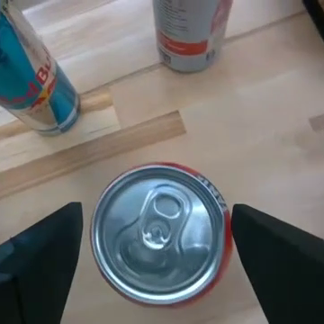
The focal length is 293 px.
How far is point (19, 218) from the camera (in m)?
0.255
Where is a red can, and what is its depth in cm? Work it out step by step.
Pixel: (161, 231)
Endpoints: (156, 163), (166, 305)
Size in the image = sqrt((166 - 156)^2 + (305 - 163)^2) = 142 px
Real size ≈ 5.8 cm
Depth = focal length * real size / size in the image = 293 * 5.8 / 142 = 12.0 cm
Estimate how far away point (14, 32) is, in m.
0.153
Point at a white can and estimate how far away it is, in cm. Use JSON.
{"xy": [190, 33], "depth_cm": 20.3}
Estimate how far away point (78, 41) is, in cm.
28.3
